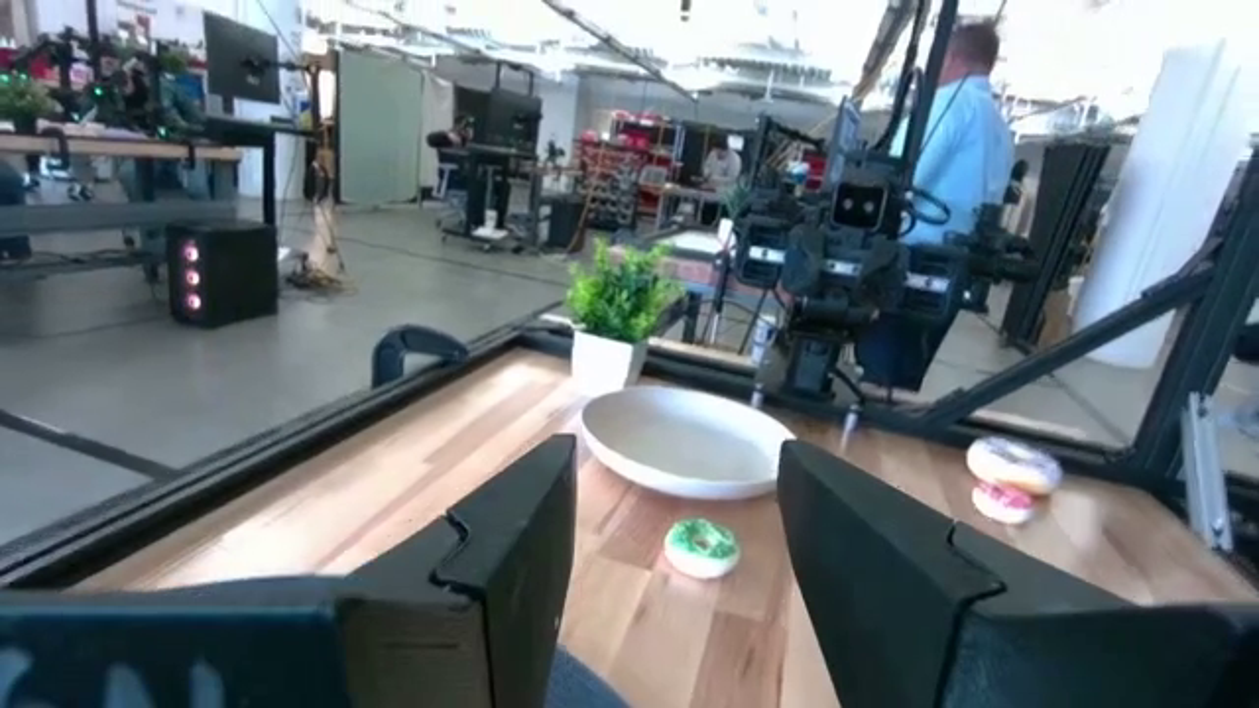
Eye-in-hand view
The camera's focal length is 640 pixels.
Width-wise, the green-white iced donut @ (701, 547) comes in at 4.9 cm.
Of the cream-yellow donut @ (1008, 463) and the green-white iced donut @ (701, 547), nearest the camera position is the green-white iced donut.
